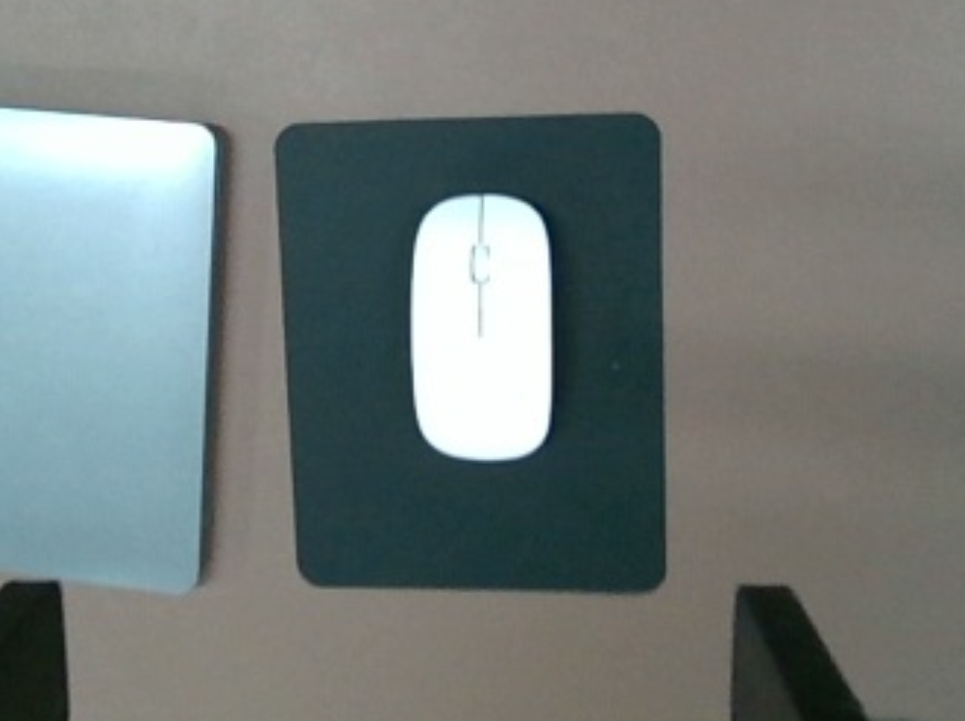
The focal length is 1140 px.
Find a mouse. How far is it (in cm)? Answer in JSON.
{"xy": [482, 244], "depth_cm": 47.3}
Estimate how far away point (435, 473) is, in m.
0.498
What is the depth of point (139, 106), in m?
0.493
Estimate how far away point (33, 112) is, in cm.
49.0
